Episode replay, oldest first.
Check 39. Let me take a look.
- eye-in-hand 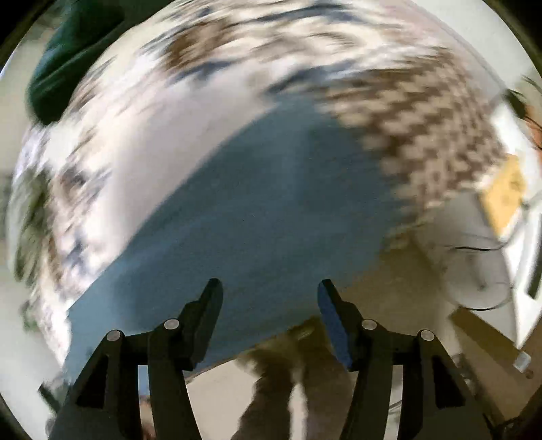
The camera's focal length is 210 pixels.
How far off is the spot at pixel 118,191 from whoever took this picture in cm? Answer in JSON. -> {"value_cm": 26.3}
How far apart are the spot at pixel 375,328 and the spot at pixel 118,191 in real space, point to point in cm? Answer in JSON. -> {"value_cm": 36.6}
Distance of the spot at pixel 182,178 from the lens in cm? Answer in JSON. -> {"value_cm": 24.4}
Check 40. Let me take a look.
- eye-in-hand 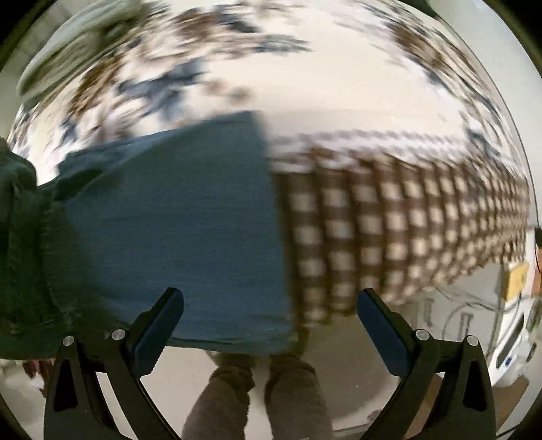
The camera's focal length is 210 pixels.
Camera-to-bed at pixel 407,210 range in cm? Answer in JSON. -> {"value_cm": 21.9}
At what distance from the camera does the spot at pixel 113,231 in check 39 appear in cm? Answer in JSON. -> {"value_cm": 26.9}
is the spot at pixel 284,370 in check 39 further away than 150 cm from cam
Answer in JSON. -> {"value": false}
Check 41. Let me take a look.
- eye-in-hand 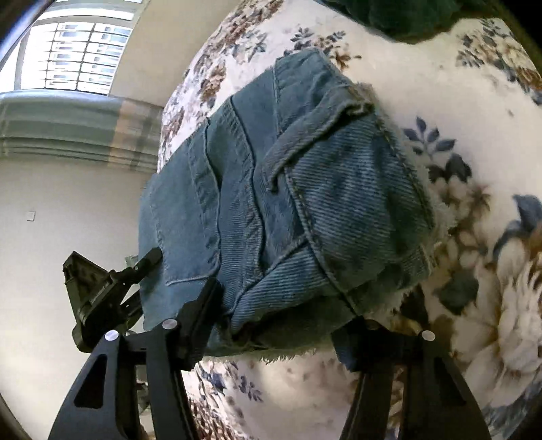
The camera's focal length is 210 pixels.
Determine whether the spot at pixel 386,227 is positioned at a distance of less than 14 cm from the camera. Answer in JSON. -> {"value": true}
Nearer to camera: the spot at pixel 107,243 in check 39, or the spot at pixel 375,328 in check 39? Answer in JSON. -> {"value": "spot at pixel 375,328 in check 39"}
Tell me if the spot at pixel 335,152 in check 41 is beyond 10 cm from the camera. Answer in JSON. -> {"value": false}
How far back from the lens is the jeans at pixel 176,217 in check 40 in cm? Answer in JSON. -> {"value_cm": 19.2}
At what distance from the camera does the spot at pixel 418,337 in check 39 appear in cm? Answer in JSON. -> {"value_cm": 6.3}
